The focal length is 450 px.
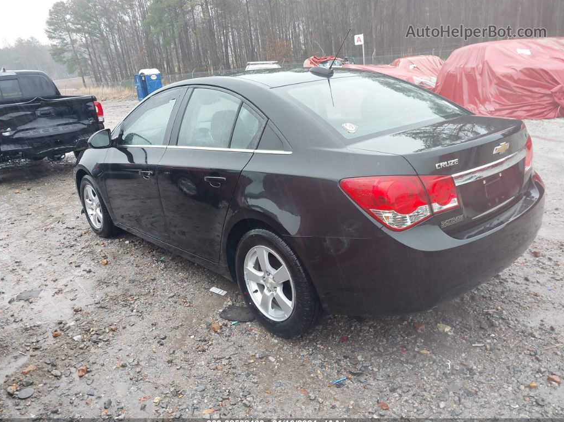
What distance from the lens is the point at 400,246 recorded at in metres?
2.21

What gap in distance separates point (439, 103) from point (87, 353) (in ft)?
10.1

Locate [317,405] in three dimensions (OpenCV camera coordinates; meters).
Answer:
(0.19, 1.03, 2.37)

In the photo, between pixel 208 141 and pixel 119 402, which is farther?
pixel 208 141

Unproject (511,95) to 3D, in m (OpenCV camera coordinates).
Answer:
(5.41, -2.72, 10.55)

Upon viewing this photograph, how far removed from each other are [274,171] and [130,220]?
2230 millimetres

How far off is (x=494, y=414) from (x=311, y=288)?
43.6 inches

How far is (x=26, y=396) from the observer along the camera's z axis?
8.70 ft

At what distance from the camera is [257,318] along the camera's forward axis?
3.07 meters

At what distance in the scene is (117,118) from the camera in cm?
1817

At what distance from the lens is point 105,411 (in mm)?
2478

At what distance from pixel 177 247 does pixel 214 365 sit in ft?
4.07

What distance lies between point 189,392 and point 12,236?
4.14 m

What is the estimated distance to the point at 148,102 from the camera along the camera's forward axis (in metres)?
4.11

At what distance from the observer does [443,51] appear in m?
26.8

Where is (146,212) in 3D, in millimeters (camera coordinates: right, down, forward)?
(-1200, 15, 3990)

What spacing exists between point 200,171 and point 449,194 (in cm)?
170

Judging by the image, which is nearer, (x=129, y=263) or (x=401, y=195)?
(x=401, y=195)

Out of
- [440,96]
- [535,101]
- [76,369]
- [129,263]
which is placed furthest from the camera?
[535,101]

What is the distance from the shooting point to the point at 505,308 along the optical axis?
3.03 metres

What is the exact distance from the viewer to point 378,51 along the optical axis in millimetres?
32661

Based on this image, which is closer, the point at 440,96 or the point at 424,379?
the point at 424,379

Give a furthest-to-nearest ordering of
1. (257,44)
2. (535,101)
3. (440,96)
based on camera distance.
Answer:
(257,44) → (535,101) → (440,96)
